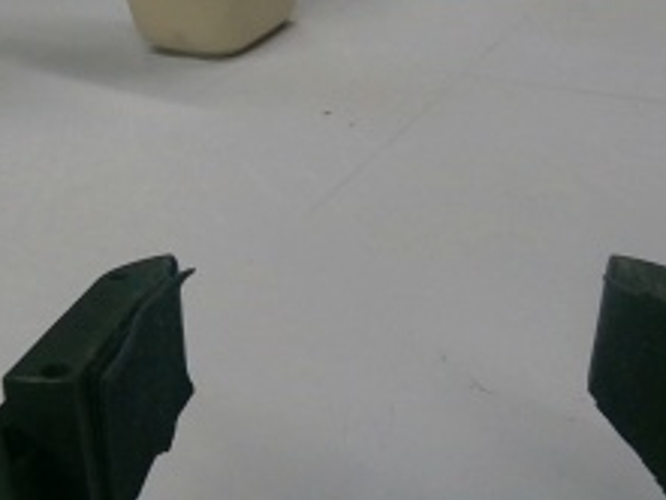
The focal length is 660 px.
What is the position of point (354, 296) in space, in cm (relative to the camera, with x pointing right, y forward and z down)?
(0.7, 20.3, 1.5)

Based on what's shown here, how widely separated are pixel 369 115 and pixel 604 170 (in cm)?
10.6

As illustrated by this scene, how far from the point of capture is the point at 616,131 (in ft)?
0.861

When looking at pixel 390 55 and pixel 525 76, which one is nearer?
pixel 525 76

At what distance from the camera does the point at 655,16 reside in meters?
0.351

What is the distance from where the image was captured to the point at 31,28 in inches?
18.55

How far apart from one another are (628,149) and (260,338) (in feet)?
0.523

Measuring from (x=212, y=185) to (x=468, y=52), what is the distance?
160 millimetres

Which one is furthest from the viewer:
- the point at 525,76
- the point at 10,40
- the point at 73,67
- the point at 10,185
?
the point at 10,40

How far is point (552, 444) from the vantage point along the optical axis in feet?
0.501

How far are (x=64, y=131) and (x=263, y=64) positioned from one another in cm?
11.1

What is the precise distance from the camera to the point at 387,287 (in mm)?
204

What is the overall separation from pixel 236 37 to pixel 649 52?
0.700 ft

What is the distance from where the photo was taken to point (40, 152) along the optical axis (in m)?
0.312

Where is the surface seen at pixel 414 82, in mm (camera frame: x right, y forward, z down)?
(40, 323, -81)

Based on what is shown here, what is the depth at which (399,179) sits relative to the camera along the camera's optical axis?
25.4cm

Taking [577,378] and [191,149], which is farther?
[191,149]

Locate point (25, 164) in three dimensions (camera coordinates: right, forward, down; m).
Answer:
(-0.141, 0.303, -0.039)

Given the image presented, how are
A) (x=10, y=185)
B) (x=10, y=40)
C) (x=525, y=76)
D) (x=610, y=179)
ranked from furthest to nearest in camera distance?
(x=10, y=40)
(x=525, y=76)
(x=10, y=185)
(x=610, y=179)

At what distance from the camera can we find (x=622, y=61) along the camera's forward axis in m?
0.311

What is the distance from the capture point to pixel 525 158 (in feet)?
0.836

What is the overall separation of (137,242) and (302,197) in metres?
0.064

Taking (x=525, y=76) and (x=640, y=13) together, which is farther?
(x=640, y=13)
